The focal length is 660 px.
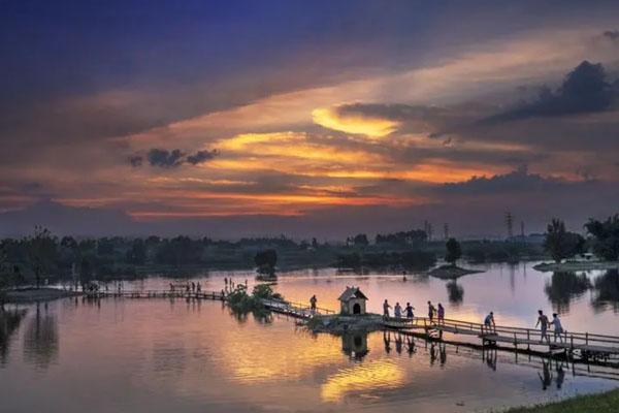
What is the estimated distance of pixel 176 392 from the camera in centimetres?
3856

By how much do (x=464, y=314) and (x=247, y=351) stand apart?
34.7 m

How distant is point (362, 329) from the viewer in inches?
2450

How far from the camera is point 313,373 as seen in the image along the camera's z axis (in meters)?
42.9

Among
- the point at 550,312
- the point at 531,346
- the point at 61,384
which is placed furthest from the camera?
the point at 550,312

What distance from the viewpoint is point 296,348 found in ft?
175

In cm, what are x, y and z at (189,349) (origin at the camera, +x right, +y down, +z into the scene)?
(-982, 1168, 5397)

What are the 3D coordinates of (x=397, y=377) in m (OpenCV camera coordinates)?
(5.50, 10.65, 41.19)

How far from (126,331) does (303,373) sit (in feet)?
98.6

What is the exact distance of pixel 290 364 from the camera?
45.7m

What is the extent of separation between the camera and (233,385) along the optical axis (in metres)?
39.9

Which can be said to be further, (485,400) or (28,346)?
(28,346)

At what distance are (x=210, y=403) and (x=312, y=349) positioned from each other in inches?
685

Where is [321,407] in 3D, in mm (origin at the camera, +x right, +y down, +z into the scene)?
(616, 10417, 34281)

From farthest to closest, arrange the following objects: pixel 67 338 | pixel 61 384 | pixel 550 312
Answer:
pixel 550 312 > pixel 67 338 > pixel 61 384

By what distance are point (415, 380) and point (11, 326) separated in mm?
53646

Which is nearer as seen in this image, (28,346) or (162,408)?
(162,408)

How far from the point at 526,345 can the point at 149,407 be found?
1176 inches

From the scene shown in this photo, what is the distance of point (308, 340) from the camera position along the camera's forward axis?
191ft

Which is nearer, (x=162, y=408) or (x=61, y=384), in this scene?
(x=162, y=408)

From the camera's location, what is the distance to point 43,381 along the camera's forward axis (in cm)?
4328

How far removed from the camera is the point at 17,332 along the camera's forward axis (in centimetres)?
6944

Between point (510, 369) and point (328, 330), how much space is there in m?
23.0
